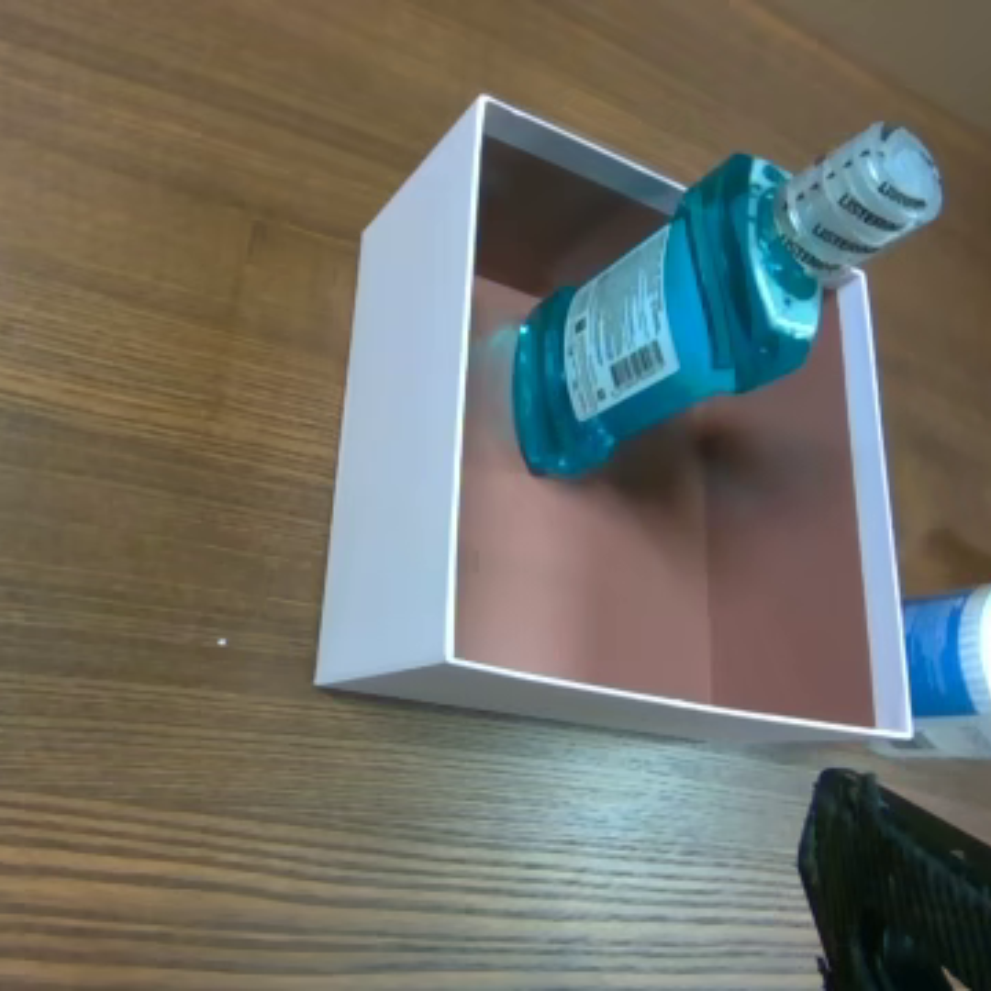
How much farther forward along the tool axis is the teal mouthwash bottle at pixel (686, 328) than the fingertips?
8.6 in
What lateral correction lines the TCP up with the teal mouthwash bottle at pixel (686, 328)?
right 4.0 in
